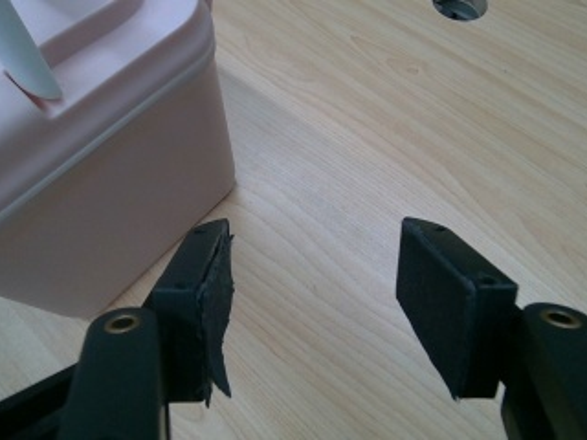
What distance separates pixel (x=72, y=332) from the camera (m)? It's roughly 0.247 metres from the lens.
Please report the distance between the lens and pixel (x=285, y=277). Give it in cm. The camera is 26.2 centimetres from pixel (x=285, y=277).
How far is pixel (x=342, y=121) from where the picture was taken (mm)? Somewhere near 312 millimetres.
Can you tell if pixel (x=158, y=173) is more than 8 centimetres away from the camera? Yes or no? Yes
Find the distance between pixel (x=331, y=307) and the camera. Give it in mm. It's 255 millimetres away.
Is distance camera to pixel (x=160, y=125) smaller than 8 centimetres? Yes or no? No
